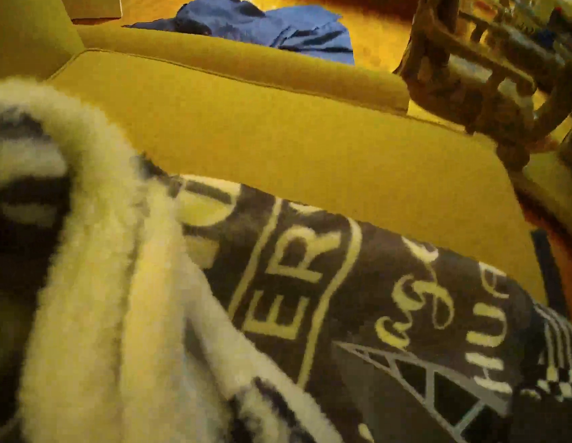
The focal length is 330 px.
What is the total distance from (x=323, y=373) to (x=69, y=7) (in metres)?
2.805

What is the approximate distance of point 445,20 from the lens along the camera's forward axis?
1.138 m

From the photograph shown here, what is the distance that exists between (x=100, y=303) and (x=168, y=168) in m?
0.257

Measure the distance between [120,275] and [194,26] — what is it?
2292mm

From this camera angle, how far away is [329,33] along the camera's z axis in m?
2.248

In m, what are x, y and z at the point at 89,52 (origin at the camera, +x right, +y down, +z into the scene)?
(-0.300, -0.275, 0.462)

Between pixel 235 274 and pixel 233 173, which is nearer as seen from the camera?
pixel 235 274

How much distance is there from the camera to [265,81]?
53.8cm

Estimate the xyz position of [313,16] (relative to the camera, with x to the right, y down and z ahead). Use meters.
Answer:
(0.223, -1.488, 2.390)

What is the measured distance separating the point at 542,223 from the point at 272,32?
1.821 m

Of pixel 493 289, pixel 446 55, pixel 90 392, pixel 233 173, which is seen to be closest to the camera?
pixel 90 392

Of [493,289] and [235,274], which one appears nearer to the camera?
[235,274]

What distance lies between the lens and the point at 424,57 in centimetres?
118.6

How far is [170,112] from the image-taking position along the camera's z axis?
1.212ft

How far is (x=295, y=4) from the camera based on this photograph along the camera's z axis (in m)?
2.672

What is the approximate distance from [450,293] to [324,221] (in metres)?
0.077

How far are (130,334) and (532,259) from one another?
0.412m

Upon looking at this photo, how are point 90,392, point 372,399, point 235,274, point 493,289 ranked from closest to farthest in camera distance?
1. point 90,392
2. point 372,399
3. point 235,274
4. point 493,289

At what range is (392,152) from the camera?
39.8cm

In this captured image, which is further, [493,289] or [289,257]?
[493,289]

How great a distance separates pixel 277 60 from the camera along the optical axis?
56.1 centimetres

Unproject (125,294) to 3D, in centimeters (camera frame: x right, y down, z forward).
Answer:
(-3.6, 1.6, 6.9)

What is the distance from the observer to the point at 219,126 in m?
0.365
